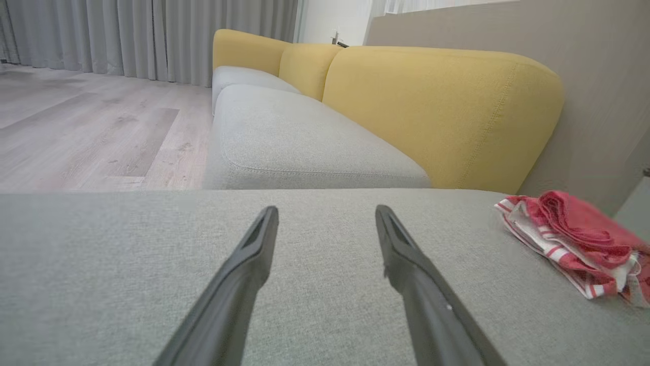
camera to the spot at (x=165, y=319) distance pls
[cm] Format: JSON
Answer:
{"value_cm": 14.5}
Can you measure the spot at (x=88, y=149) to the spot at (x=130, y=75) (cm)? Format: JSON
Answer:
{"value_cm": 232.6}
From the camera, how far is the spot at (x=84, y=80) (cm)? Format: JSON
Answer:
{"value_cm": 224.2}
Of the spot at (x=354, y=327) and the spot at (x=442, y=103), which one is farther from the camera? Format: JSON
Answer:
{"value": "spot at (x=442, y=103)"}
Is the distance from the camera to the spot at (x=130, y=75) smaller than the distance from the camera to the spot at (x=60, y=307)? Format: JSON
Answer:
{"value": false}
